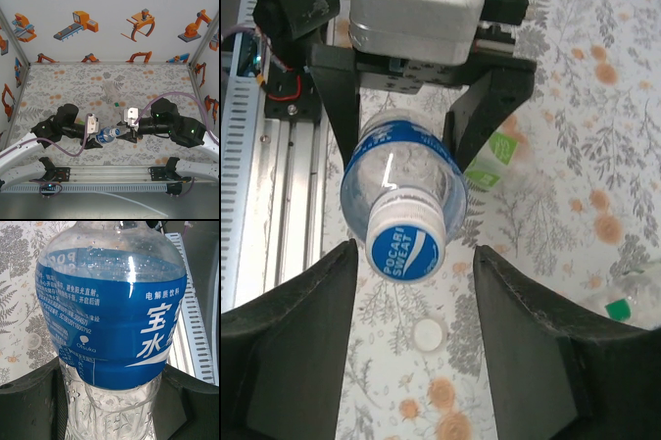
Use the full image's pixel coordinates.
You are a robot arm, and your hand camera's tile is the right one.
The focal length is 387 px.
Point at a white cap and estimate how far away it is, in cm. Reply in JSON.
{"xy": [428, 335], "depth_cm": 44.0}
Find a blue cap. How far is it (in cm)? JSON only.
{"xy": [405, 249], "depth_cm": 14.1}
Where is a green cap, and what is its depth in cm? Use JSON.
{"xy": [616, 309], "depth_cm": 44.5}
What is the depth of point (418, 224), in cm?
13.9
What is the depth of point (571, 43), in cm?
62.3
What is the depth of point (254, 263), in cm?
43.3
